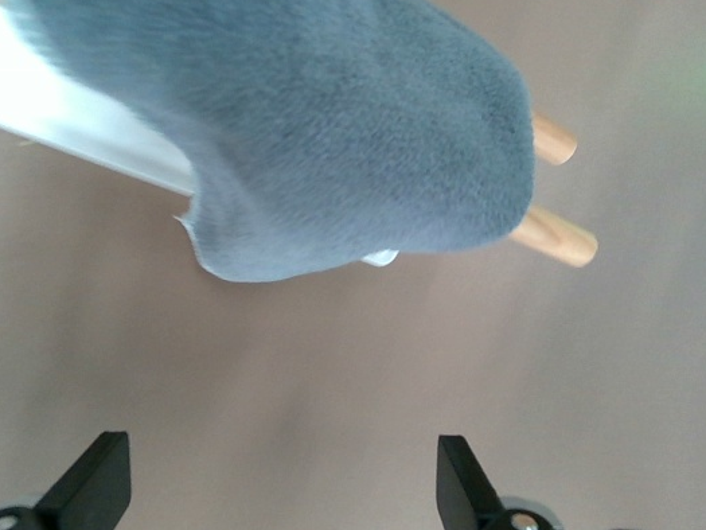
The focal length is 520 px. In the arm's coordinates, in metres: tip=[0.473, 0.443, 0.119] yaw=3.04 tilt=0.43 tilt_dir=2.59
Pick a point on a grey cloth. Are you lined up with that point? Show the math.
Grey cloth: at (348, 125)
Spot straight below the gripper: (211, 312)
Offset right in the image ≈ 0.017 m
Offset up in the image ≈ 0.097 m
Image right, in the arm's axes = (cos(yaw), sin(yaw)) = (cos(3.04), sin(3.04)) = (-0.995, 0.101)
Image up, in the arm's axes = (-sin(yaw), cos(yaw)) = (-0.101, -0.995)
Move = offset right * image right + offset up * image up = 0.017 * (-0.995, 0.101) + 0.097 * (-0.101, -0.995) = (-0.027, -0.095) m
New position = tip + move = (0.473, 0.443) + (-0.027, -0.095) = (0.446, 0.348) m
Length of the move = sqrt((-0.027)^2 + (-0.095)^2) = 0.099 m
Lined up (within 0.02 m)? 0.099 >= 0.02, so no
